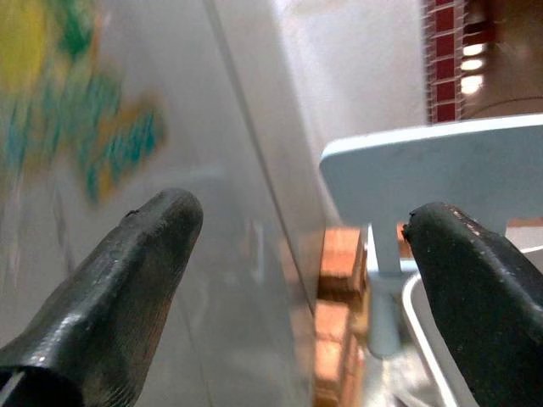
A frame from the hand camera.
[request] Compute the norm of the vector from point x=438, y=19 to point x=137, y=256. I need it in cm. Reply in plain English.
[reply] As the crow flies, point x=438, y=19 to point x=137, y=256 is 78.4 centimetres.
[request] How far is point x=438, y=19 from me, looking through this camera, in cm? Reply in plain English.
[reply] The distance from the camera to point x=438, y=19 is 66.7 centimetres.
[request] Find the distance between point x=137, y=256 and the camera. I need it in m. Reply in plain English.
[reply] The estimated depth of point x=137, y=256 from the camera is 0.068 metres.
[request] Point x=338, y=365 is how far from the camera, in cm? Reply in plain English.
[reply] The range from the camera to point x=338, y=365 is 70.0 centimetres.
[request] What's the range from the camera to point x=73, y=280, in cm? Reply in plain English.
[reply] The distance between the lens and point x=73, y=280 is 6.2 centimetres.
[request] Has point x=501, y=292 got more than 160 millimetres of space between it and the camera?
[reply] no
